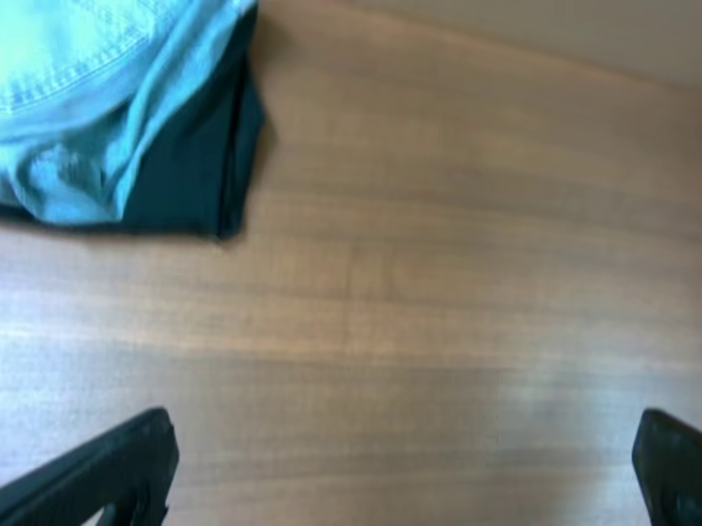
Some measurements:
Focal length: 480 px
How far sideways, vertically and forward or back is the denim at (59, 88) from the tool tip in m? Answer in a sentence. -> The displacement from the fingertips to the denim at (59, 88) in the end-effector frame is 0.235 m to the left, 0.040 m up and 0.264 m forward.
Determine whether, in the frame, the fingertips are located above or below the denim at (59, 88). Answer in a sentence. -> In the frame, the fingertips are below the denim at (59, 88).
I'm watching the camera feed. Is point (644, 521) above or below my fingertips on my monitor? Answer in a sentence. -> Point (644, 521) appears below the fingertips in the photo.
